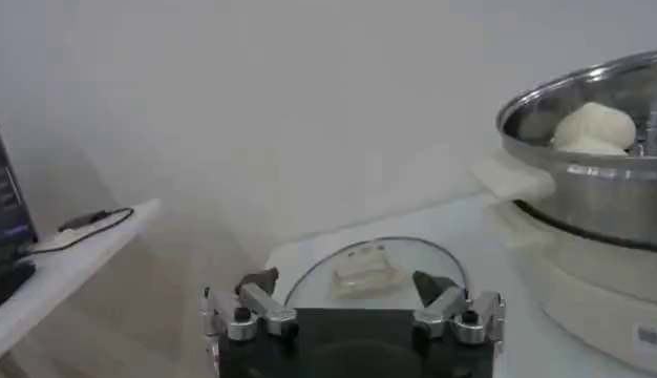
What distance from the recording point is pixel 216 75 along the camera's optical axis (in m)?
0.65

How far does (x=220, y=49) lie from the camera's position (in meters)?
0.63

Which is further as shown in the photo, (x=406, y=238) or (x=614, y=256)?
(x=406, y=238)

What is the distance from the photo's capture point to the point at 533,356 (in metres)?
0.36

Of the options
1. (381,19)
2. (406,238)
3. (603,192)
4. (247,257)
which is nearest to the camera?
(603,192)

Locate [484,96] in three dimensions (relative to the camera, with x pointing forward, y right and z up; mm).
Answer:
(610, 275, 164)

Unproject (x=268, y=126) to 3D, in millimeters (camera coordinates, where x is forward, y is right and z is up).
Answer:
(682, -119, 123)

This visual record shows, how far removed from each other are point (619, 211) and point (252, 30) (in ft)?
1.92

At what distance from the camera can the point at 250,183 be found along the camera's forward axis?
739mm

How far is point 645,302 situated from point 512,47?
44.2cm

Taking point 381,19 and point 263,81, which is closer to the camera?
point 381,19

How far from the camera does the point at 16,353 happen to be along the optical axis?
1.09 metres

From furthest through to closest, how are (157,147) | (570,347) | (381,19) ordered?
(157,147) > (381,19) > (570,347)

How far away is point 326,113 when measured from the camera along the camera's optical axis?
0.66 metres

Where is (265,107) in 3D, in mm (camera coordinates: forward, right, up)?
(668, -123, 156)

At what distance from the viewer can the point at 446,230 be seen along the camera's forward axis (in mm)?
612

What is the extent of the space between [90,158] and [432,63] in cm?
73.8

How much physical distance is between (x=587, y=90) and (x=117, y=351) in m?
1.27

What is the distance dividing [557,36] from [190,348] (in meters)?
1.12

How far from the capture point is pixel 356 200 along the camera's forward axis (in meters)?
0.72

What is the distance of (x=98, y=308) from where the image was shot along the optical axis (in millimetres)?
954

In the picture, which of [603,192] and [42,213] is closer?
[603,192]

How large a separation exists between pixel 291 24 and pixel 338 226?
40.7cm
